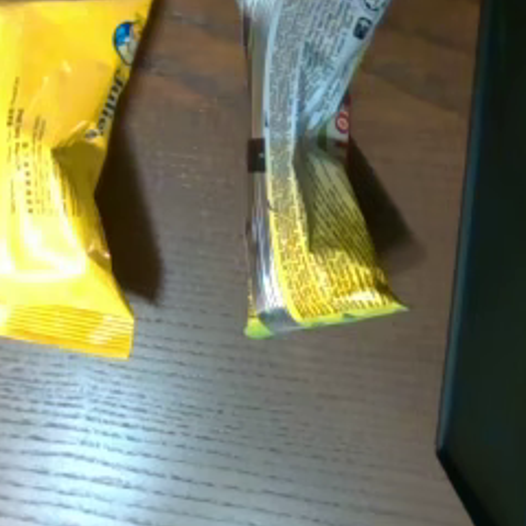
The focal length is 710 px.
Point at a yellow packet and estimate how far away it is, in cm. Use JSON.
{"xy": [31, 292], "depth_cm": 22.1}
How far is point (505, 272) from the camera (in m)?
0.204
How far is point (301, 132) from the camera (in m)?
0.207
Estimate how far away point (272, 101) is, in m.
0.202
